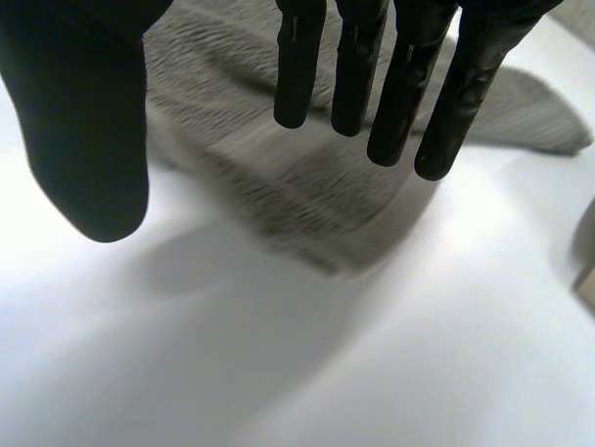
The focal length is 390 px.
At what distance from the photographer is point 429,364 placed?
17.7 centimetres

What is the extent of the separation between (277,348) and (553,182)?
0.820ft

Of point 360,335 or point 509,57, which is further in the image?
point 509,57

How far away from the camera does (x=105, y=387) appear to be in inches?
5.64

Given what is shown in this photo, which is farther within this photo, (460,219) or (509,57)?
(509,57)

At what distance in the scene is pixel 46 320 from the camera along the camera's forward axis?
0.488ft

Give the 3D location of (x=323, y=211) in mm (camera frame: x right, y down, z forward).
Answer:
(13, -6, 200)

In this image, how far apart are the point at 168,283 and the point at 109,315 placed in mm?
26

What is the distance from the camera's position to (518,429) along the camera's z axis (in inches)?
6.87

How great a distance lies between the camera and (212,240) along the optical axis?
178 mm

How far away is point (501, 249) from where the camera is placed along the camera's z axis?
22.6 centimetres

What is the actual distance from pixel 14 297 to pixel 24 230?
0.028m

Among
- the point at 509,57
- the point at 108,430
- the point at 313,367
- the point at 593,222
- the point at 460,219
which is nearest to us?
the point at 108,430

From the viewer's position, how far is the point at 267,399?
155mm

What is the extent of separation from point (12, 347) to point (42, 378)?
0.056 ft

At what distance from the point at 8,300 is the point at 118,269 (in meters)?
0.041

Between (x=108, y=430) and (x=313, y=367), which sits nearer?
(x=108, y=430)

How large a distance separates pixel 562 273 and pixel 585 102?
28.4cm

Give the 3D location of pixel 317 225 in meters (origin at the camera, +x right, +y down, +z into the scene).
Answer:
(0.010, 0.001, 0.195)

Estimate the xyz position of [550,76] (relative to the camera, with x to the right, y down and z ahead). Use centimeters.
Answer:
(27.9, -16.1, 42.0)

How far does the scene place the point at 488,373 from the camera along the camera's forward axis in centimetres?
18.4

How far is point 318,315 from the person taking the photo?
17.5cm

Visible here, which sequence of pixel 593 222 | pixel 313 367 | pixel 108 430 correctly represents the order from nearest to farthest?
pixel 108 430 < pixel 313 367 < pixel 593 222
